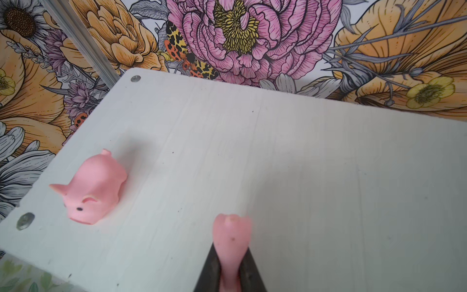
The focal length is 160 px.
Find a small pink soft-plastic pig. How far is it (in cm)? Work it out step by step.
Pixel: (90, 194)
Edges: (79, 168), (109, 211)
Apparent span = √((109 − 79)² + (211 − 168)²) = 52 px
Real span ≈ 3.6 cm
Distance = focal length × real span ÷ apparent span = 160 × 3.6 ÷ 52 = 11.1 cm
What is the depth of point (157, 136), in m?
0.16
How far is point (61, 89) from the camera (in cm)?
49.5
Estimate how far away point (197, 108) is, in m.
0.17
